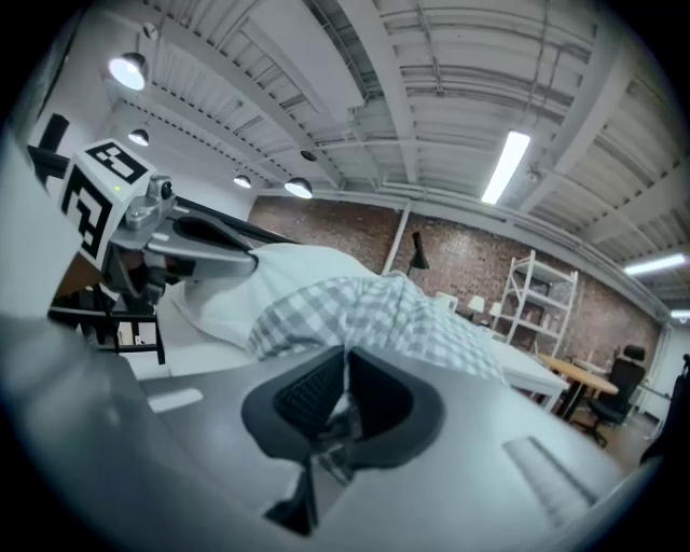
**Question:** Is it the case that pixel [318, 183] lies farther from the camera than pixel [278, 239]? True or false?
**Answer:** true

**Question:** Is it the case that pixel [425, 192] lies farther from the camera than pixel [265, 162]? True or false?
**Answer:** false

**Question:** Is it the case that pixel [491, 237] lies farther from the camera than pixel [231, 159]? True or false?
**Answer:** false

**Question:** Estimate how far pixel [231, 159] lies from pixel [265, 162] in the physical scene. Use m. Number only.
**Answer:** 1.87

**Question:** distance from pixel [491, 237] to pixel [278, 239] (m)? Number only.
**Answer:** 3.29

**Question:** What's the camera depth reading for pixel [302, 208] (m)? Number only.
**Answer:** 4.43

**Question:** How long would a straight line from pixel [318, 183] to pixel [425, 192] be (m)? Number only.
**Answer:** 3.03

